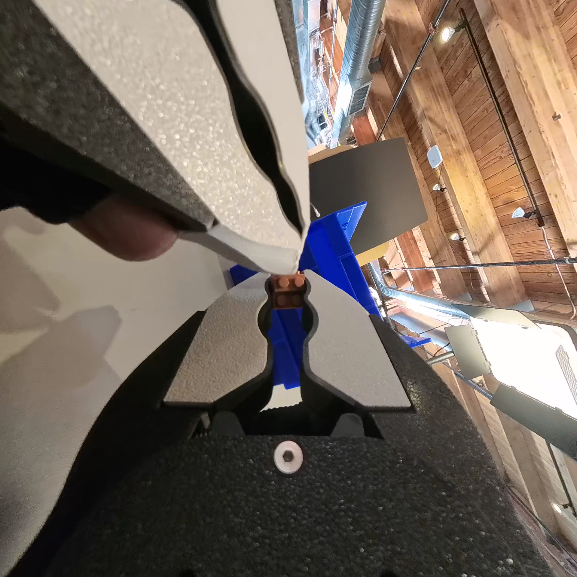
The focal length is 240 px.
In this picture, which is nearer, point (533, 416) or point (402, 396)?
point (402, 396)

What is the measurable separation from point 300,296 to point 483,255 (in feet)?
13.292

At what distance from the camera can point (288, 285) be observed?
11.5cm

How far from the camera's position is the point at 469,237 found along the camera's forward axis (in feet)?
10.620

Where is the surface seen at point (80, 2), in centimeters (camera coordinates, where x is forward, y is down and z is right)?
(3.4, -4.0, -2.9)

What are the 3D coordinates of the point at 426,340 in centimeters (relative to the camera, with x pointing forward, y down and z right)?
(31.5, 6.8, 17.9)

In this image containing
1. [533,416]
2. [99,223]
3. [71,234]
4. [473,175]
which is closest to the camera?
[99,223]

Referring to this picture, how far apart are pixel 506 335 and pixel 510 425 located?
5813mm

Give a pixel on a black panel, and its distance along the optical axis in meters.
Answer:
(365, 187), 0.716 meters

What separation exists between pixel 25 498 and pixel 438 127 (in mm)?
4277

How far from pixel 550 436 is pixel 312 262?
2.271ft

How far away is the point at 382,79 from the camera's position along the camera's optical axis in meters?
4.314

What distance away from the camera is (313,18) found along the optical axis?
16.108ft

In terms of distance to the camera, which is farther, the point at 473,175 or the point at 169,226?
the point at 473,175

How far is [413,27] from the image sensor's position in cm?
308.4

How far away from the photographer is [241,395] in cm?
6.7

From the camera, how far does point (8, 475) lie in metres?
0.079

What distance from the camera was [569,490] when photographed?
3.431 m
